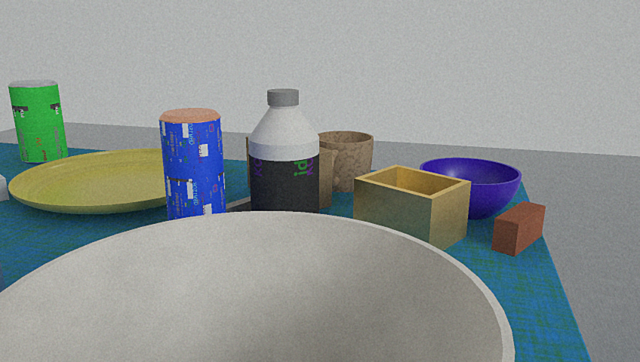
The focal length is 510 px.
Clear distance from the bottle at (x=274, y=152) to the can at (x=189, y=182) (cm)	2.8
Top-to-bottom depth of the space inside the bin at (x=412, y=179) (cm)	5.3
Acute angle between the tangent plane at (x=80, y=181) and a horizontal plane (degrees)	0
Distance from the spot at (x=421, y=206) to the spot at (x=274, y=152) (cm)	14.3
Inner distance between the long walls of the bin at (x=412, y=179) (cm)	6.0
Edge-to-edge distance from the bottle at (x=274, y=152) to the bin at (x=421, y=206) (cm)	3.5
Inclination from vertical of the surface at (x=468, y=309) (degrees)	10
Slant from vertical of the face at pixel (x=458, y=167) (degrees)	12
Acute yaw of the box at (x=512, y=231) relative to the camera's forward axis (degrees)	43
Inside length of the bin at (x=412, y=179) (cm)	7.8
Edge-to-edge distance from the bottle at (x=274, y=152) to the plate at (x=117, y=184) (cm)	10.0
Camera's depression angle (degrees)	17
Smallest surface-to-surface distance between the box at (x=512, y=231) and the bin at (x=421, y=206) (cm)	3.3
